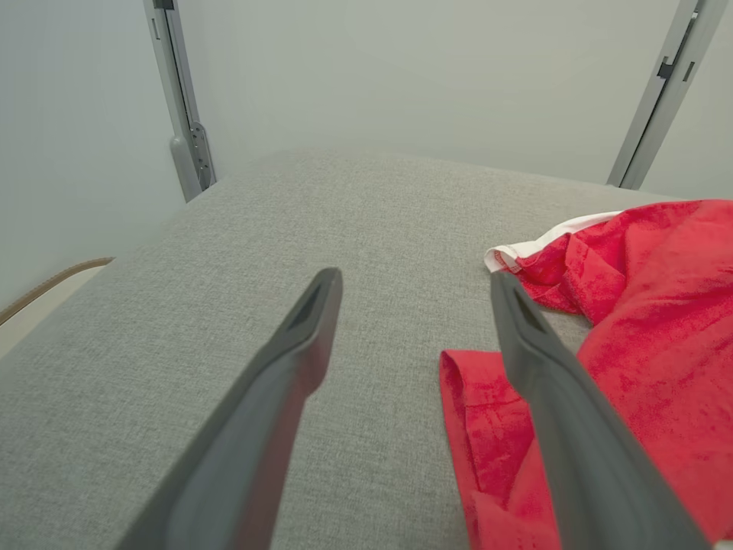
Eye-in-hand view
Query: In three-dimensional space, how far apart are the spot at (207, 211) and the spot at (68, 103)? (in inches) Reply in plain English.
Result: roughly 16.0 in
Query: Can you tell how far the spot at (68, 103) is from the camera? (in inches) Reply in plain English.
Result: About 22.6 in from the camera.
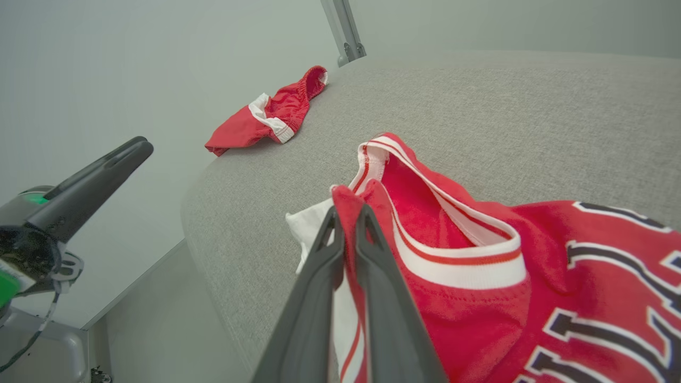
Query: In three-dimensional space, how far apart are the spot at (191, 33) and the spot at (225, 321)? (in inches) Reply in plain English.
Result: roughly 28.6 in
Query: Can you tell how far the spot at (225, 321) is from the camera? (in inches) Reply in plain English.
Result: About 10.1 in from the camera.
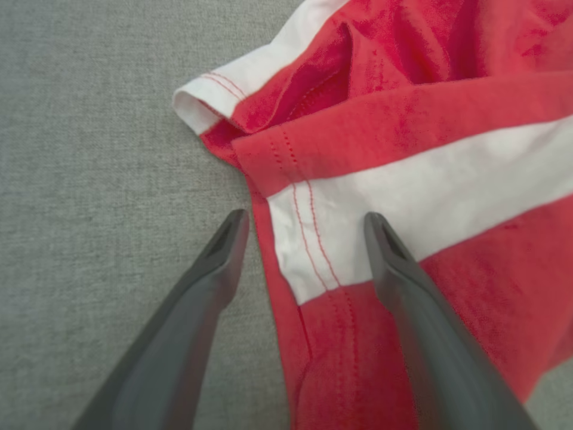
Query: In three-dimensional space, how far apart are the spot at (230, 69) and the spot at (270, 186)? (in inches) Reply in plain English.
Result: roughly 1.9 in
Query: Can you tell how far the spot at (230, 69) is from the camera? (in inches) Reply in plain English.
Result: About 4.4 in from the camera.
